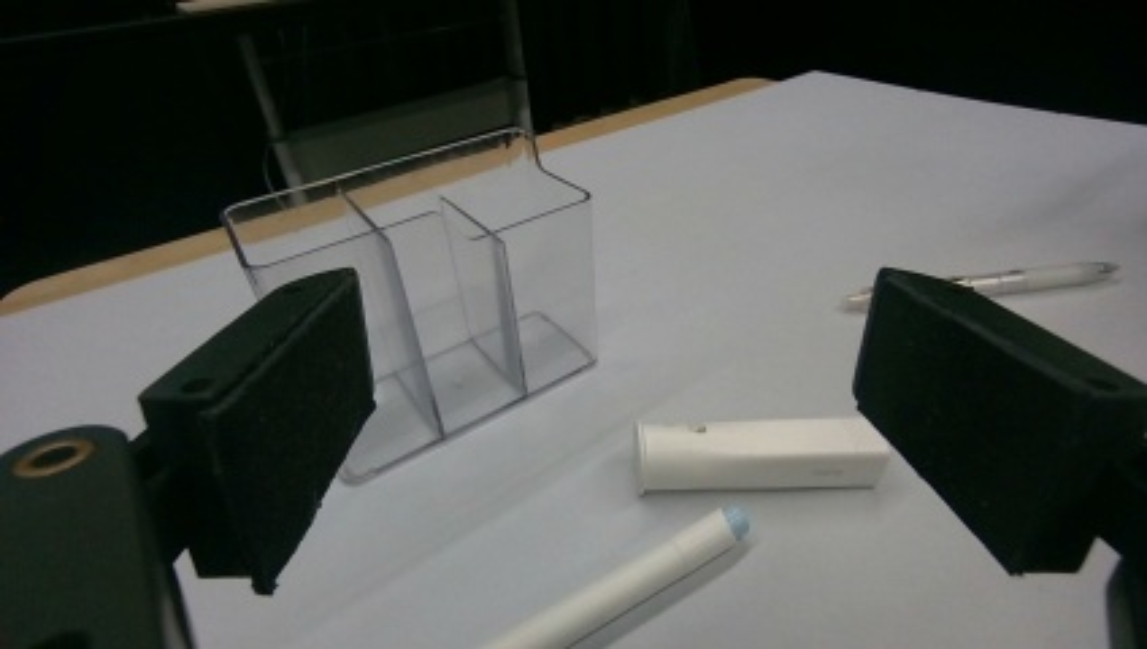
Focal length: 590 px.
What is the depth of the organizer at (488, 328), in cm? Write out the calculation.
Physical size ≈ 11.5 cm
Edge pixels: (383, 164), (499, 408)
Size in the image = √((499 - 383)² + (408 - 164)²) = 270 px
Distance from the camera = focal length × physical size / size in the image = 590 × 11.5 / 270 = 25.1 cm
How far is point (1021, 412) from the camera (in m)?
0.068
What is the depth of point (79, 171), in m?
1.518
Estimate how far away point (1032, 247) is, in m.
0.346
